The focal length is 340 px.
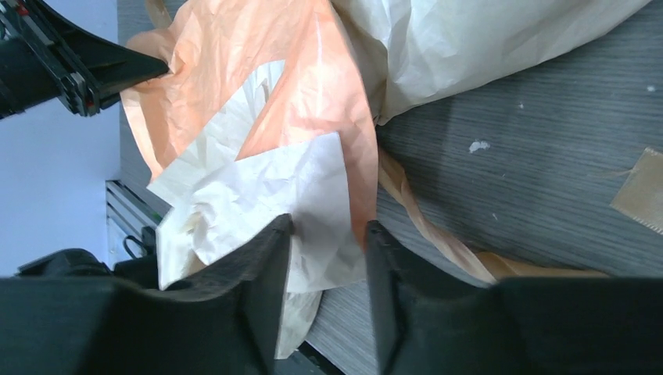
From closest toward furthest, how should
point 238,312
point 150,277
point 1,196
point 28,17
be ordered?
1. point 238,312
2. point 28,17
3. point 150,277
4. point 1,196

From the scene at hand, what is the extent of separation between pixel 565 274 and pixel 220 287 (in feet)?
0.494

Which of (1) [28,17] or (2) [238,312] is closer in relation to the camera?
(2) [238,312]

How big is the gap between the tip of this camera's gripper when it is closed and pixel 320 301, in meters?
0.141

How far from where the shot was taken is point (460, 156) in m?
0.183

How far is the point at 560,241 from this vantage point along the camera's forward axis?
0.509ft

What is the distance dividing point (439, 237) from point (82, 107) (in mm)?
354

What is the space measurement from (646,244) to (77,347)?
0.183 m

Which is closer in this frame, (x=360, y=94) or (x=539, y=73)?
(x=360, y=94)

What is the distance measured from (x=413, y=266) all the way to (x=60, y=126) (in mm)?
701

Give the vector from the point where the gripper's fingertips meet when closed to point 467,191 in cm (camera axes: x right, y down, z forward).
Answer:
(7.6, -1.5, 3.3)

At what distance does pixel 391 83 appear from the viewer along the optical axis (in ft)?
0.499

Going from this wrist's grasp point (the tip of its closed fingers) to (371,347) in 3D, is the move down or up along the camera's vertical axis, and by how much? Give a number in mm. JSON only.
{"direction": "down", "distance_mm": 96}

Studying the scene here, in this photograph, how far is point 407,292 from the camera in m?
0.070

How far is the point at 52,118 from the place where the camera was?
0.563 meters

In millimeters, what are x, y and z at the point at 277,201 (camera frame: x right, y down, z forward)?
(-25, 5, 148)

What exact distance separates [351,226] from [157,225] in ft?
1.454

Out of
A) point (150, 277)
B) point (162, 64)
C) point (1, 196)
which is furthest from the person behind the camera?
point (1, 196)

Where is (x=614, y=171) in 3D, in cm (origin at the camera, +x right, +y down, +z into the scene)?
(11.7, -0.7, 14.0)

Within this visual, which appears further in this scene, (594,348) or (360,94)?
(360,94)

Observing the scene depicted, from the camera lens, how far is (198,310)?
4.8 centimetres

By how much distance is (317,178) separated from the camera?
138 millimetres

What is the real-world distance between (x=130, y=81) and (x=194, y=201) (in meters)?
0.251

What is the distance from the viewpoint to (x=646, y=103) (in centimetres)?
13.1

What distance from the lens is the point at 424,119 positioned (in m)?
0.195

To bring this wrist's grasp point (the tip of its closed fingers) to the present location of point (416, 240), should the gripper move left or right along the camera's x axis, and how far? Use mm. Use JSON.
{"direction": "right", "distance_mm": 53}

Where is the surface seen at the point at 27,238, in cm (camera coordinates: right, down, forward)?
(-53.4, 8.7, 58.5)
